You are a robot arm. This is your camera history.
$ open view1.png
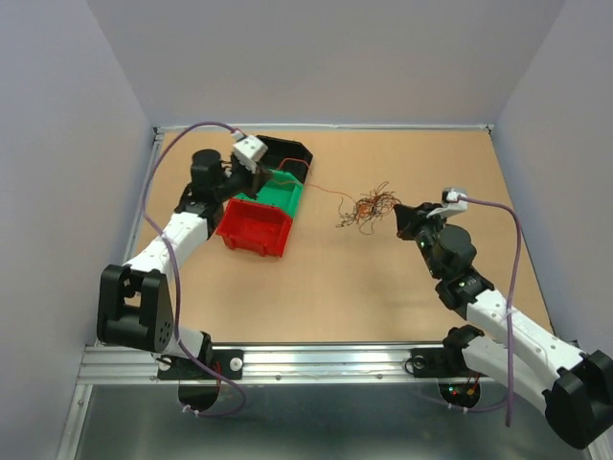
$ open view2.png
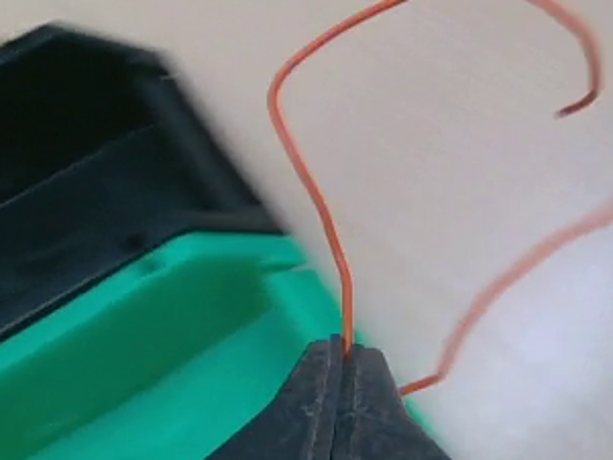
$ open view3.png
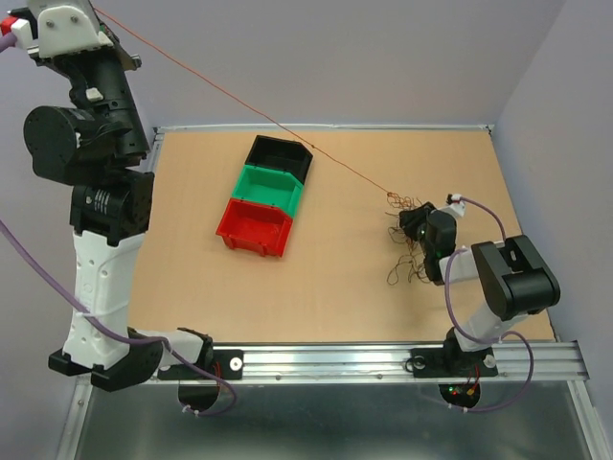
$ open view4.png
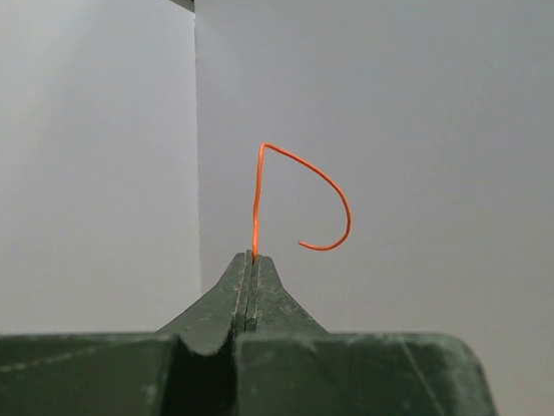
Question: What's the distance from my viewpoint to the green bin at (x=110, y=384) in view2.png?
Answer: Around 32.7 cm.

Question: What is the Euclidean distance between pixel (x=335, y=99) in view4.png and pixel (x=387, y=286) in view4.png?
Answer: Around 25.6 cm.

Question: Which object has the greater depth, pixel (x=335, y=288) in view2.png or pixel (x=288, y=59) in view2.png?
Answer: Pixel (x=288, y=59) in view2.png.

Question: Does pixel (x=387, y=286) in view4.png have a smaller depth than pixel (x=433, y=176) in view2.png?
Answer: No.

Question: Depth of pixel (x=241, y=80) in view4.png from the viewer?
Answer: Around 56.6 cm.

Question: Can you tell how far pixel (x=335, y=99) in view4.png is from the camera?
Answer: Around 51.5 cm.

